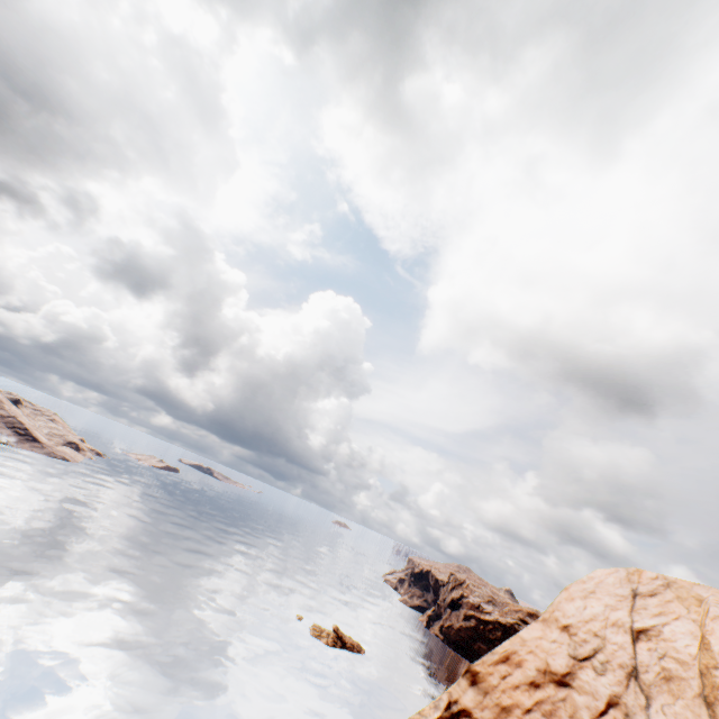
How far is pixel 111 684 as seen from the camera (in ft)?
108

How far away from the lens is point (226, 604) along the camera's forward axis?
5922 centimetres

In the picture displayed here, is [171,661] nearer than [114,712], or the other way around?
[114,712]

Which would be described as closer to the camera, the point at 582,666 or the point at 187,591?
the point at 582,666

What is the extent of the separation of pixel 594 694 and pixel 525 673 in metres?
7.11

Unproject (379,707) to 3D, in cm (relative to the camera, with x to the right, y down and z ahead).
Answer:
(262, 4636, 4794)

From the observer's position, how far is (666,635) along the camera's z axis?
3155 centimetres

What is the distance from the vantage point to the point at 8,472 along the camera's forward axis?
79750 mm

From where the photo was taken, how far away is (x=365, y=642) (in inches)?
2704

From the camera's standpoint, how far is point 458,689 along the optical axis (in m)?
40.2

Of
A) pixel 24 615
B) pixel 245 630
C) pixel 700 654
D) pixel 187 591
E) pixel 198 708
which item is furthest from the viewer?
pixel 187 591

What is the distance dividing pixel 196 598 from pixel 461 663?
61.1m

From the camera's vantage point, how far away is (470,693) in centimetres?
3922

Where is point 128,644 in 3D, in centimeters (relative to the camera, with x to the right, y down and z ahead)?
(-2527, 3117, 3934)

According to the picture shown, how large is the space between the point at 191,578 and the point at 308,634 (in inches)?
899

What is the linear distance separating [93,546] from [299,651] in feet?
125

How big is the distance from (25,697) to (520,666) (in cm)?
4475

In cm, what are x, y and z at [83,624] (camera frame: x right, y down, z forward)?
(-3033, 2909, 3953)

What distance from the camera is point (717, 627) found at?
26875mm

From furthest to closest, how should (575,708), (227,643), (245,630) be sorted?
(245,630), (227,643), (575,708)

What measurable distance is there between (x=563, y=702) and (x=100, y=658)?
44.4 m

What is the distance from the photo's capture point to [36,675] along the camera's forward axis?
1196 inches

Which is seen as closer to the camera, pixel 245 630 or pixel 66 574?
pixel 66 574
